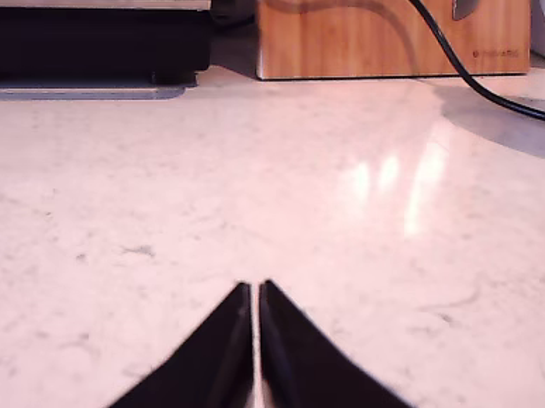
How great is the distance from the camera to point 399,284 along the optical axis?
31.5cm

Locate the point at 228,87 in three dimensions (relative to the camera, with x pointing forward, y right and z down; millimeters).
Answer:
(588, -41, -109)

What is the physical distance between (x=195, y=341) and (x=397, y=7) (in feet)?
1.938

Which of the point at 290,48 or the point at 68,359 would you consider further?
the point at 290,48

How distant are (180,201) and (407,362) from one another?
17.0 centimetres

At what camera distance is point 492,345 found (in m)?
0.279

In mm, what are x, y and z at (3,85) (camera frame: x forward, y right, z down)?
(555, -240, -107)

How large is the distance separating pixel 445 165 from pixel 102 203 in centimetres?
23.7

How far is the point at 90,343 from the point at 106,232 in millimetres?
91

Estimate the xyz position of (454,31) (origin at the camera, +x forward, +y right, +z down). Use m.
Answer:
(0.659, 0.187, -0.178)

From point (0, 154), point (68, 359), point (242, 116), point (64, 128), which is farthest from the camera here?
point (242, 116)

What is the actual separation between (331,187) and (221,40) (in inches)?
16.06

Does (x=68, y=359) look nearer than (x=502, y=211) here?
Yes

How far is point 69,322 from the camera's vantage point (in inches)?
10.66

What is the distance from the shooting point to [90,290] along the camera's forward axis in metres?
0.292

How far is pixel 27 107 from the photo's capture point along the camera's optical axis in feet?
1.672

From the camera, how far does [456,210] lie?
39.1 centimetres

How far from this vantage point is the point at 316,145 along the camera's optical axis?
471mm

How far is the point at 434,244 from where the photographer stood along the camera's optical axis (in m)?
0.351

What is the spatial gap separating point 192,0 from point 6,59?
0.572 ft

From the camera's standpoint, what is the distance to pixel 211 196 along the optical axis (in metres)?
0.386

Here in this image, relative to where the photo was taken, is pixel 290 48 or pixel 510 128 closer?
pixel 510 128

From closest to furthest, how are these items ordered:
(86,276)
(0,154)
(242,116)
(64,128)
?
(86,276) < (0,154) < (64,128) < (242,116)
